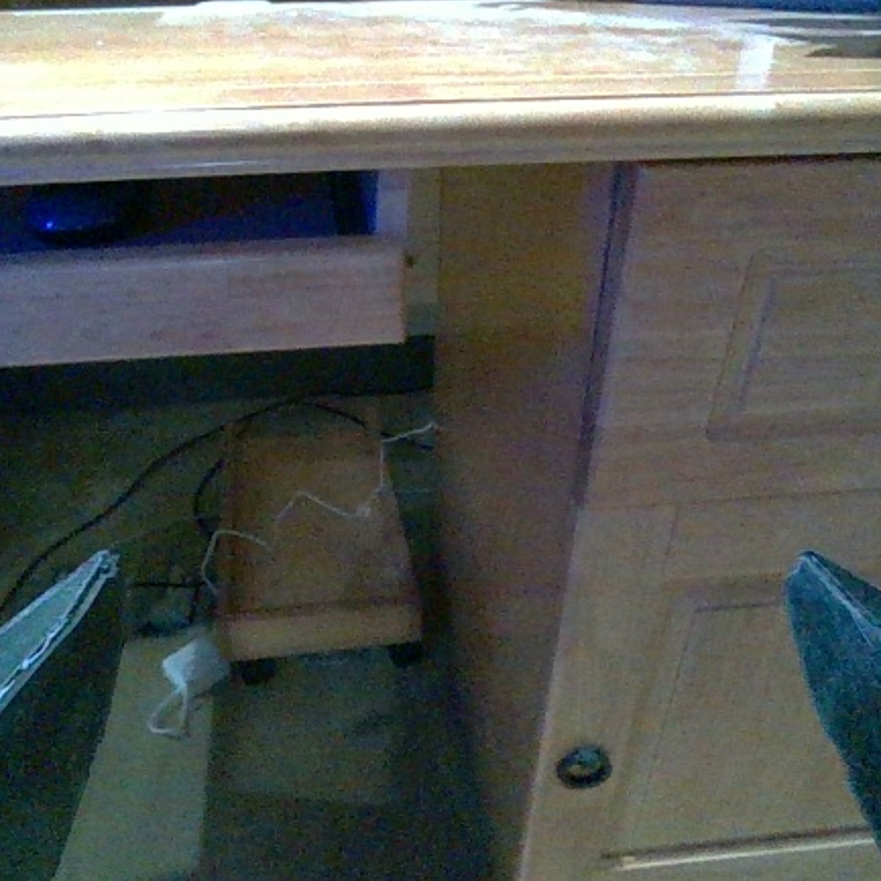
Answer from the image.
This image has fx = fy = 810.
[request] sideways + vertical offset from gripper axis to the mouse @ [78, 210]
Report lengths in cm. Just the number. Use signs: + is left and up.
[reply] +13.8, -3.1
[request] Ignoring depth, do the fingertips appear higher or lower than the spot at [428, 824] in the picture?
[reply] higher
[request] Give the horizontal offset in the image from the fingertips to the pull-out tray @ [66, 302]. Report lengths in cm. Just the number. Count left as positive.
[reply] +14.1
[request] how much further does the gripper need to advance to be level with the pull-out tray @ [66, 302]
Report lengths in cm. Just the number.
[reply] 23.7
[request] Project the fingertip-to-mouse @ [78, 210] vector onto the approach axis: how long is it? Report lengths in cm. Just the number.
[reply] 25.9
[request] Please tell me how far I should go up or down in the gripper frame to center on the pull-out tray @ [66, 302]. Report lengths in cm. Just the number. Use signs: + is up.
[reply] -6.3
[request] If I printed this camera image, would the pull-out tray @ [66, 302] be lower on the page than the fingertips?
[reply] no
